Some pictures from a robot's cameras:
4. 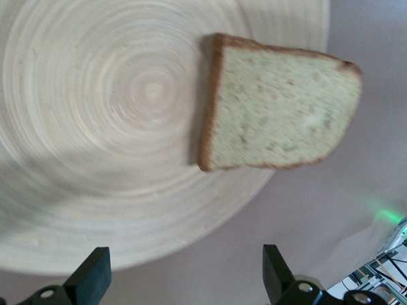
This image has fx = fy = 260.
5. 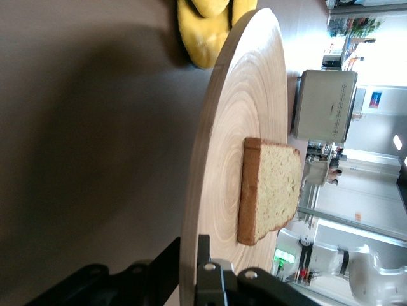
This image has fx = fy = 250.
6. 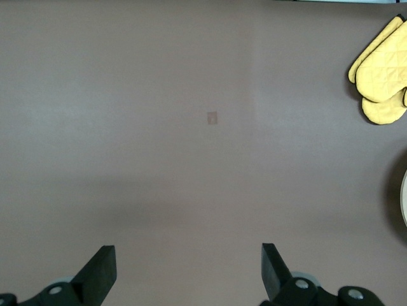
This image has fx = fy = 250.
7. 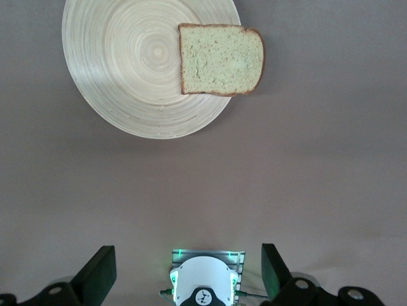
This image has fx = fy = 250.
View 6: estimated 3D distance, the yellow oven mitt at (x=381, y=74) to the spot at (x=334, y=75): 9.5 cm
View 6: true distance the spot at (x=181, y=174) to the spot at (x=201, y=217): 11.5 cm
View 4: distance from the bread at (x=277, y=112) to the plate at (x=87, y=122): 15.6 cm
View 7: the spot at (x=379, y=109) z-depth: 48.4 cm
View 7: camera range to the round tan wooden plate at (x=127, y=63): 45.3 cm
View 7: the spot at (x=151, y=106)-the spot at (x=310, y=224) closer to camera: the spot at (x=151, y=106)
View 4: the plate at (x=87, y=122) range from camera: 19.4 cm
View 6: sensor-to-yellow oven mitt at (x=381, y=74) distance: 54.0 cm
